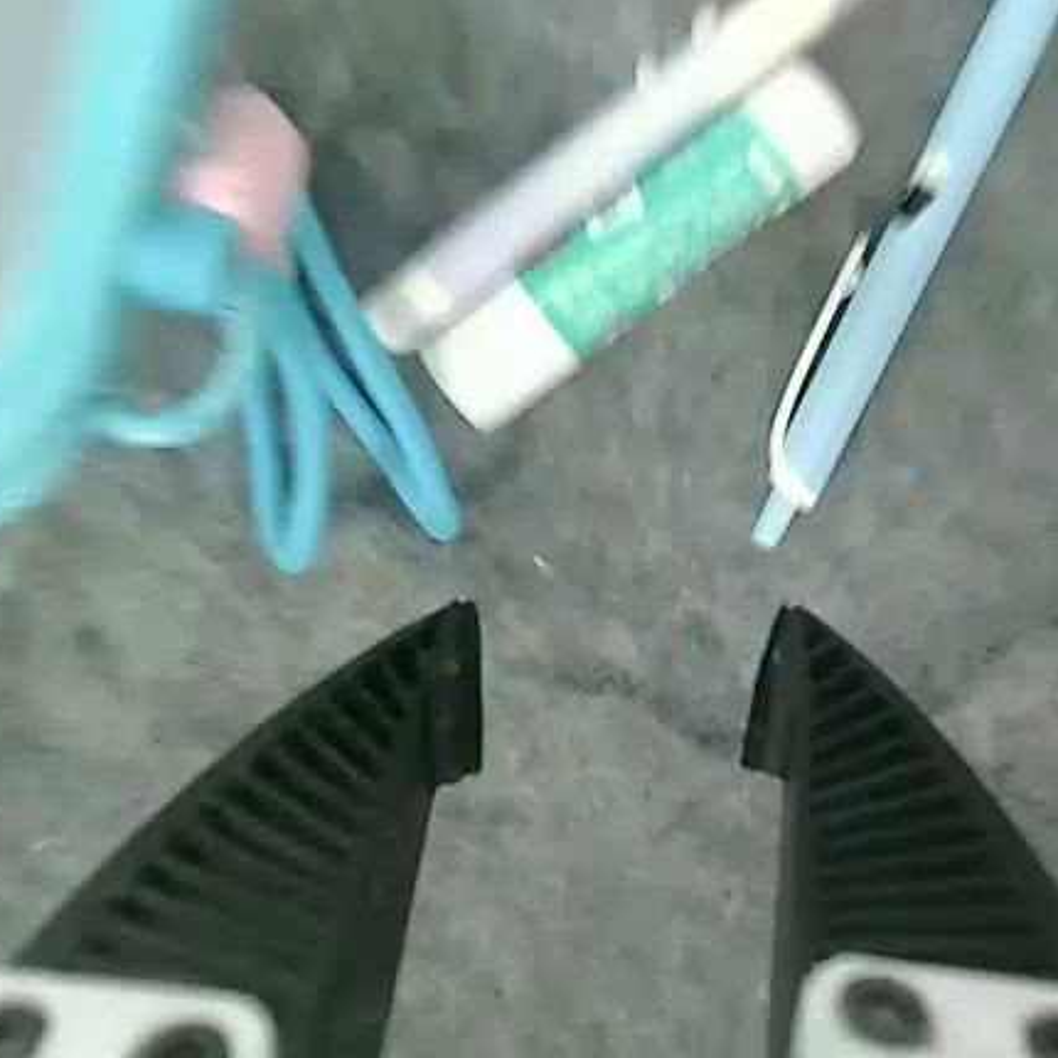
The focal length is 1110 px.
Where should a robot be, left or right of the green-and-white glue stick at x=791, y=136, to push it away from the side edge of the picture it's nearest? right
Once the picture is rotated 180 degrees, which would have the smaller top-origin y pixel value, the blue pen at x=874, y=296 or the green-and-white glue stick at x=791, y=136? the blue pen
